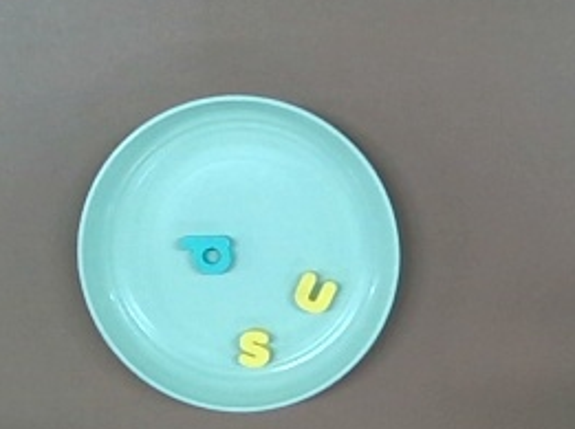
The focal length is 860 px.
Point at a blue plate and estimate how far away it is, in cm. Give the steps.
Location: (230, 199)
Opposite edges: (127, 142), (351, 366)
Size in pixels = sqrt((351 - 127)**2 + (366 - 142)**2) = 317 px
Actual size ~ 19.8 cm
Depth = focal length * actual size / size in pixels = 860 * 19.8 / 317 = 53.7 cm
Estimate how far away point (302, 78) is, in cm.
53.9
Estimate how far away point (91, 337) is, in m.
0.562
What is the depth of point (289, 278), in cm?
55.2
